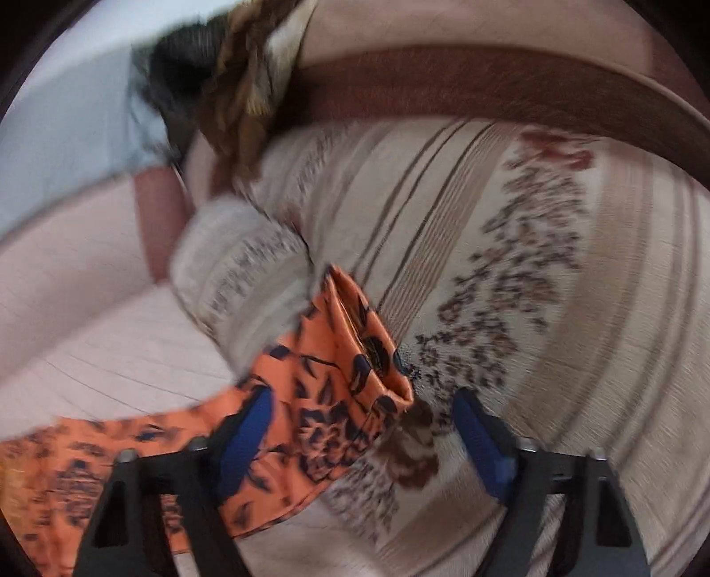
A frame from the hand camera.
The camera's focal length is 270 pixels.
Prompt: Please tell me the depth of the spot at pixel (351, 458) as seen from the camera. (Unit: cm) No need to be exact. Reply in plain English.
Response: The distance from the camera to the spot at pixel (351, 458) is 17 cm.

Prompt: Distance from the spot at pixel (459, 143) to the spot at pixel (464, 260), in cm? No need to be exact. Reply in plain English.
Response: The direct distance between the spot at pixel (464, 260) and the spot at pixel (459, 143) works out to 10 cm.

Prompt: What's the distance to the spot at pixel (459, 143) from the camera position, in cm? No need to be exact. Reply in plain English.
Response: The distance between the camera and the spot at pixel (459, 143) comes out to 17 cm.

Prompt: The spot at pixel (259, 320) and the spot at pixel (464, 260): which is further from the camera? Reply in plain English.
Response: Of the pair the spot at pixel (259, 320) and the spot at pixel (464, 260), the one farther out is the spot at pixel (259, 320).

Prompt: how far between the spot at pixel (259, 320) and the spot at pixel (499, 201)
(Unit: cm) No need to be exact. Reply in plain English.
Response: From the spot at pixel (259, 320) to the spot at pixel (499, 201) it is 22 cm.

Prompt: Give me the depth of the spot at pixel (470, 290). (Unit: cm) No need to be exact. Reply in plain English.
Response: In this image, the depth of the spot at pixel (470, 290) is roughly 15 cm.

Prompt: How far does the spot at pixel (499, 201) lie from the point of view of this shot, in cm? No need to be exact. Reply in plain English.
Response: Judging by eye, the spot at pixel (499, 201) is 15 cm from the camera.

